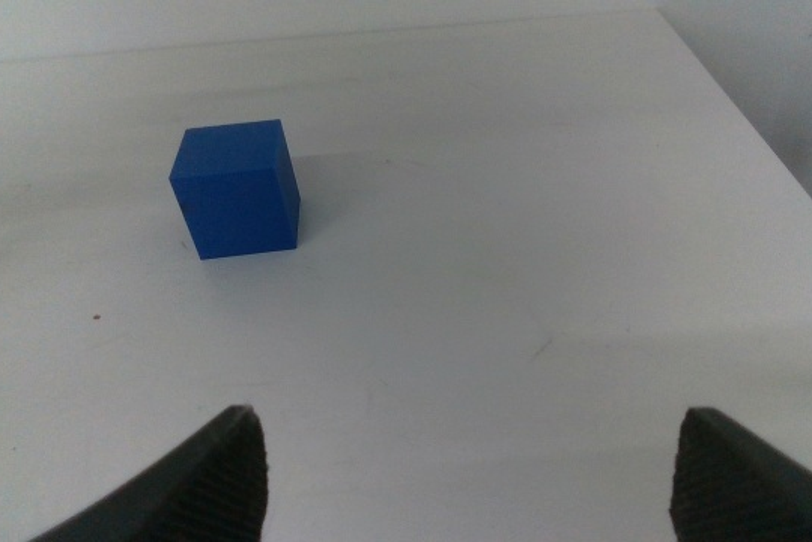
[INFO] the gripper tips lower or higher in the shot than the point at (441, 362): lower
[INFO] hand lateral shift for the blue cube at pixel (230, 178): 10.9 cm to the left
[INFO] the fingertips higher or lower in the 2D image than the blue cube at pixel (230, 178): lower
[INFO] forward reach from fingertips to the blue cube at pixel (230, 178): 23.2 cm
